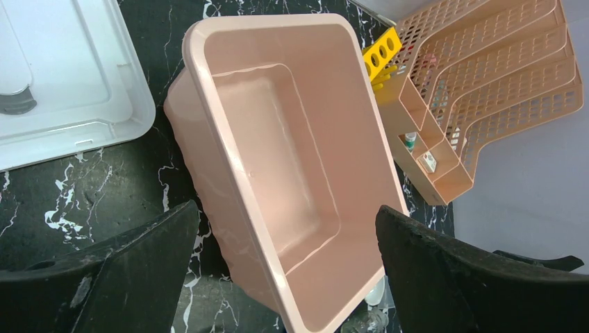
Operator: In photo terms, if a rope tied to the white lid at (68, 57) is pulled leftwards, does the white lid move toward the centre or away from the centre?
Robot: away from the centre
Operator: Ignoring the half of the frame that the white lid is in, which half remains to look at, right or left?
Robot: right
